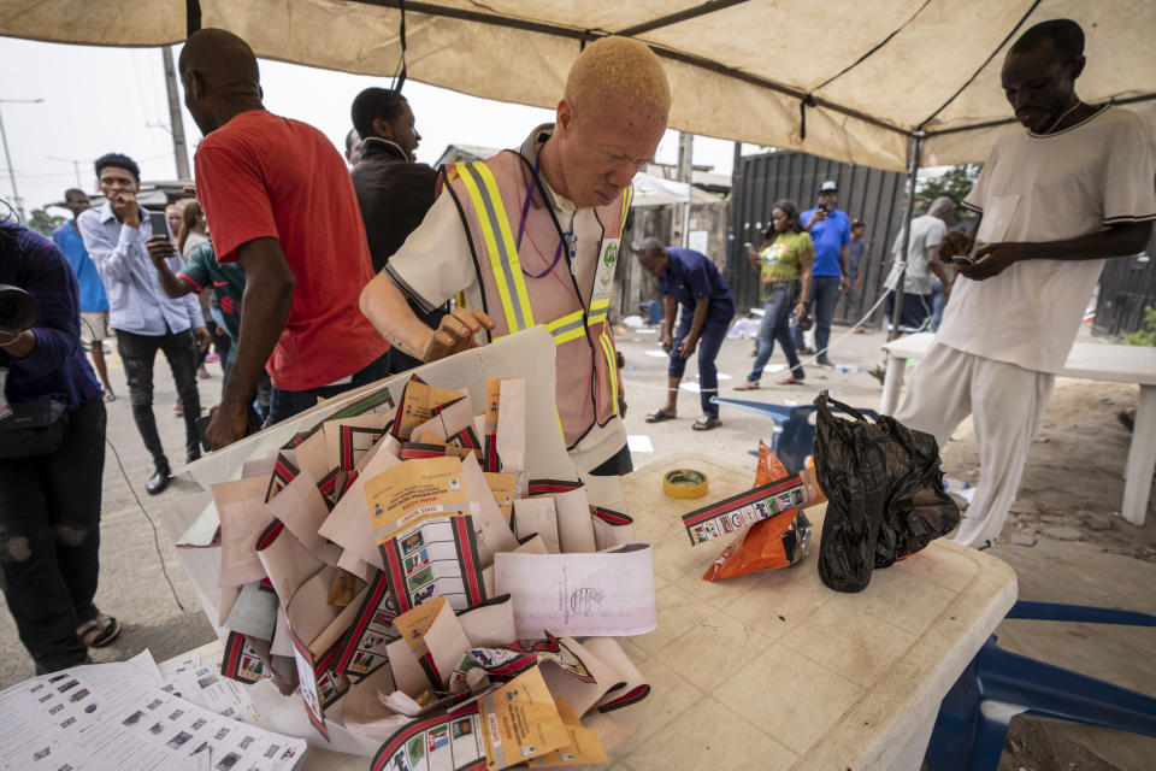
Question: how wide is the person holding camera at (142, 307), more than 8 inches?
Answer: Yes

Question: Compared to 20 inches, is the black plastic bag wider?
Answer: No

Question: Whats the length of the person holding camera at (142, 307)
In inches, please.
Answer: 60.8 inches

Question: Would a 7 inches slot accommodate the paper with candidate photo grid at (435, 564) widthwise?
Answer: Yes

